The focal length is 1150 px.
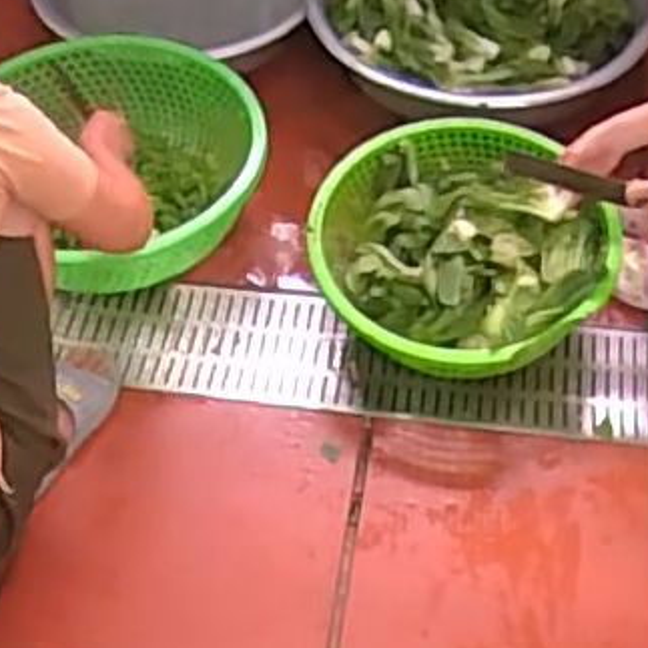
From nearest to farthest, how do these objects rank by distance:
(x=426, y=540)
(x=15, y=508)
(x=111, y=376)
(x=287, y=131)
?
(x=15, y=508) → (x=426, y=540) → (x=111, y=376) → (x=287, y=131)

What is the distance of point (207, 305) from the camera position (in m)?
1.697

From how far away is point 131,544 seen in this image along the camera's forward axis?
1.519 metres

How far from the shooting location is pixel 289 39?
183.2 cm

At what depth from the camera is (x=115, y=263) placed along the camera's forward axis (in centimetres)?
163.9

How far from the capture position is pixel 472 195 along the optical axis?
155.5cm

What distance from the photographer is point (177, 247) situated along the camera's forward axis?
5.329 ft

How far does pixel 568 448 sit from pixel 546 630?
273 mm

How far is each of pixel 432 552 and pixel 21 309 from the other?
1.875 feet

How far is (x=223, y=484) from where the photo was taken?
1.531 meters

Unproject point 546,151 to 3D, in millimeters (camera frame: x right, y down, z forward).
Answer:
(318, -247, 1610)

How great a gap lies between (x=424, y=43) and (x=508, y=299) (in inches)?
21.46

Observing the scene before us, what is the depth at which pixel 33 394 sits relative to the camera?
129.3cm

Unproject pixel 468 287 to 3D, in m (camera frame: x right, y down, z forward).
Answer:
(0.190, -0.048, 1.494)

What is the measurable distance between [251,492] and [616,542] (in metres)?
0.476

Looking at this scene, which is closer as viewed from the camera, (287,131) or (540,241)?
(540,241)

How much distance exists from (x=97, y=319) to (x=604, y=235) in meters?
0.728

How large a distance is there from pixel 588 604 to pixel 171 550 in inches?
21.07

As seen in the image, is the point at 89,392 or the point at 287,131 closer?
the point at 89,392

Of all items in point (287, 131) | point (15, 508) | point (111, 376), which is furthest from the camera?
point (287, 131)

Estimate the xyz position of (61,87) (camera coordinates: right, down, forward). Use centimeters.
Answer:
(-38.5, -35.0, 172.3)

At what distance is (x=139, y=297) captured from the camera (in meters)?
1.684

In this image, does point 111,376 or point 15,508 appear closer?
point 15,508
